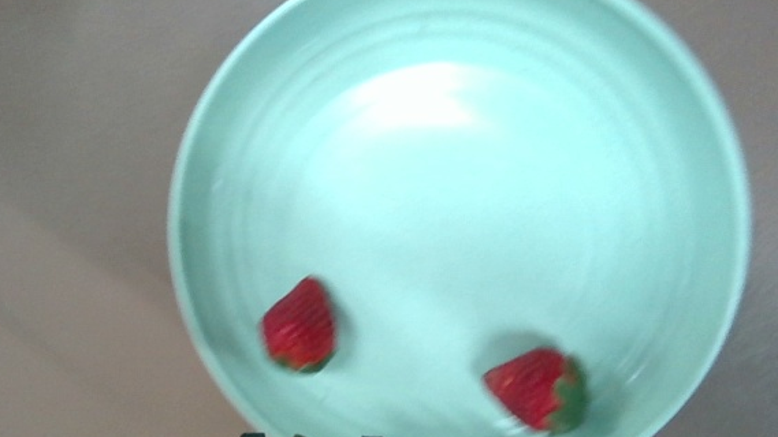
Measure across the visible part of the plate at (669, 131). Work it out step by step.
Real span ≈ 19.5 cm
Opposite edges: (193, 114), (730, 325)
Span in the image = √((730 - 193)² + (325 - 114)²) = 577 px
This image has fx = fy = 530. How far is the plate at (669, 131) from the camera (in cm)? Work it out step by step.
Distance = focal length · real span / span in the image = 530 · 19.5 / 577 = 17.9 cm
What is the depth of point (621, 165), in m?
0.177
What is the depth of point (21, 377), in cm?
28.8
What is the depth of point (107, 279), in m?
0.256
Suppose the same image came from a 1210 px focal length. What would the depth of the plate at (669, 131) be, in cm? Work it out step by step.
Distance = focal length · real span / span in the image = 1210 · 19.5 / 577 = 40.9 cm
